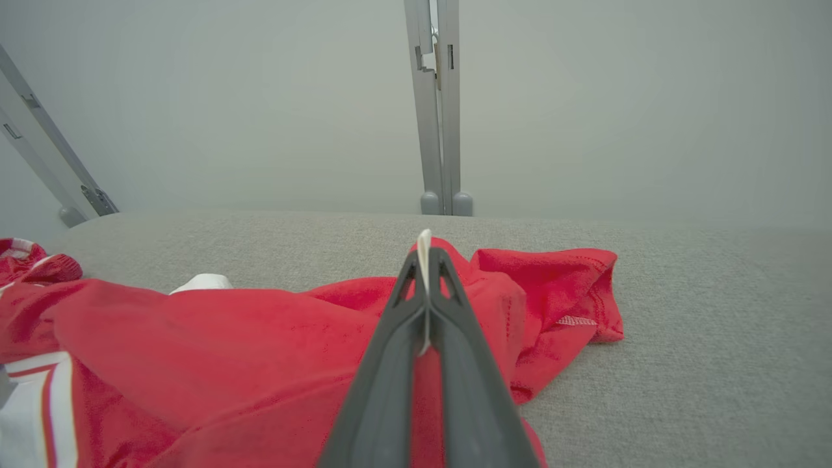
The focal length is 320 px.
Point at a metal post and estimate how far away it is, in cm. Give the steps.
Location: (436, 103)
Opposite edges: (415, 109), (460, 106)
Apparent span = sqrt((460 - 415)**2 + (109 - 106)**2) = 45 px
Physical span ~ 7.7 cm
Distance = focal length * physical span / apparent span = 320 * 7.7 / 45 = 54.8 cm
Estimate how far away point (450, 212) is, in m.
0.667
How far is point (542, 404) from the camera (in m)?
0.180
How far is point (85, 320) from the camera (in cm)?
16.8
